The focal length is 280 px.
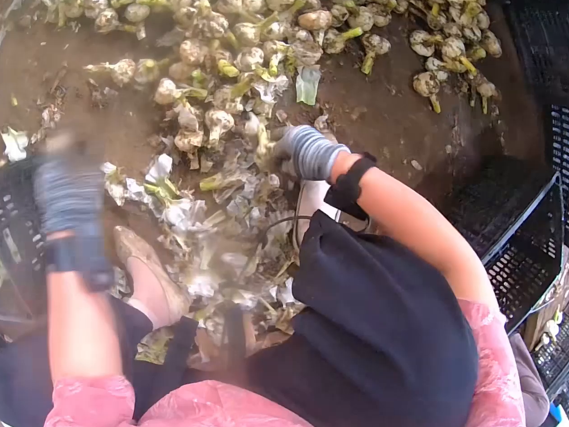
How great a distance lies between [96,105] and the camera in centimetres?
41.1

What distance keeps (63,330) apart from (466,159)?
2.602ft

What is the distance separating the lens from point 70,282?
0.703 ft

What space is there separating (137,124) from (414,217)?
1.564ft

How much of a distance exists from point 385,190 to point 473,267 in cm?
14.0

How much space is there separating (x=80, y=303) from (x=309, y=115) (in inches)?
17.81

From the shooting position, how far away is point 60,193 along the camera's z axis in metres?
0.219

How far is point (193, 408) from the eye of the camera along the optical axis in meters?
0.217

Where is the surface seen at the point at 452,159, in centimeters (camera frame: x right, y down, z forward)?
(38.8, -12.8, 54.6)

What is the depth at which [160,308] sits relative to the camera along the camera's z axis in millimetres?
457

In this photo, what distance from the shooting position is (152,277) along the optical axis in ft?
1.528

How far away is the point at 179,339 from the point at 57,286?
0.631 feet

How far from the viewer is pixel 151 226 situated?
0.500 m

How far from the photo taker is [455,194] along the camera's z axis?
571mm

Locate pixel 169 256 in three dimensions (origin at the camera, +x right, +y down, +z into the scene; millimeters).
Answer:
(-240, 89, 543)

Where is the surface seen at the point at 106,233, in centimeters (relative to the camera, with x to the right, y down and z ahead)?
(-36.0, 3.6, 48.3)

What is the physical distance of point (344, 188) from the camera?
0.358m
